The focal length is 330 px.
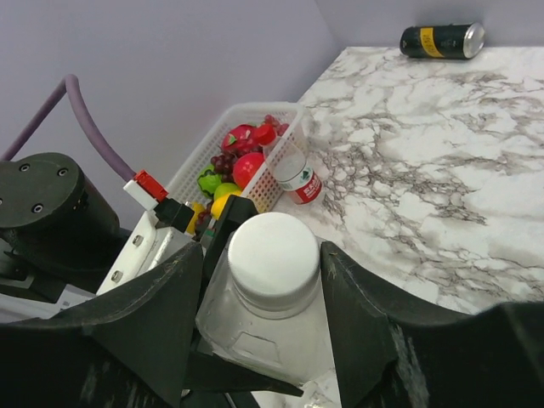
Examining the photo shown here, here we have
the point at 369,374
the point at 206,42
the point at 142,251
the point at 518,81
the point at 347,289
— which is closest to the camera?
the point at 369,374

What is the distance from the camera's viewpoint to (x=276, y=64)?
830 mm

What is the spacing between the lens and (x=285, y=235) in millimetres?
142

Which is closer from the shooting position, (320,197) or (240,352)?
(240,352)

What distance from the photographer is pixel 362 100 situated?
70.8cm

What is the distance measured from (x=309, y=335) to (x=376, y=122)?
561 millimetres

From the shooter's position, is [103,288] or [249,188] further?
[249,188]

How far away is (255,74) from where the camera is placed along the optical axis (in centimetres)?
80.9

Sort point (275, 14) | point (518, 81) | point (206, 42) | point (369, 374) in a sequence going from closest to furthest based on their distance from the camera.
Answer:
point (369, 374), point (518, 81), point (206, 42), point (275, 14)

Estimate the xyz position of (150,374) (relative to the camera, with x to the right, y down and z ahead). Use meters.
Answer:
(-0.032, 0.044, 0.086)

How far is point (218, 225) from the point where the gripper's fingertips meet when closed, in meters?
0.085

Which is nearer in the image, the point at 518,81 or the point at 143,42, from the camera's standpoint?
the point at 518,81

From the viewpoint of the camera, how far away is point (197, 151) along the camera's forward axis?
763 mm

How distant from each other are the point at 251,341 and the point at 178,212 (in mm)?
75

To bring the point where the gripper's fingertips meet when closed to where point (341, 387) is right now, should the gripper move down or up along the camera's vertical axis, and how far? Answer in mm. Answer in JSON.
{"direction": "down", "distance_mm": 38}

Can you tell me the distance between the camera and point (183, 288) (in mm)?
115

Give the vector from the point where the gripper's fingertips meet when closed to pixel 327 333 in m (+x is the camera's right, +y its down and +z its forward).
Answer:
(0.033, 0.044, 0.017)

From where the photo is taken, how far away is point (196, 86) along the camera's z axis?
2.441 ft

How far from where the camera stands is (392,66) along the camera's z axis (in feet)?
2.363

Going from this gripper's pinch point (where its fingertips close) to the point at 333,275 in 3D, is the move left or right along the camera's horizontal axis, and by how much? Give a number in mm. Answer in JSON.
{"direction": "right", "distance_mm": 27}

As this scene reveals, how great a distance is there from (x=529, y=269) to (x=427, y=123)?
0.295m

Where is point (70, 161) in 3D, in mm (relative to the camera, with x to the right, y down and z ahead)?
(-126, -27, 205)

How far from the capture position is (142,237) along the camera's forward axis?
168mm

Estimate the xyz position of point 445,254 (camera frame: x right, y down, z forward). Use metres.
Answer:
(0.223, 0.063, 0.430)

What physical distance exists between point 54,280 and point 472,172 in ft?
1.696

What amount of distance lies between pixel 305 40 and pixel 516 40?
462 mm

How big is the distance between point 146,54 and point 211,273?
2.012 ft
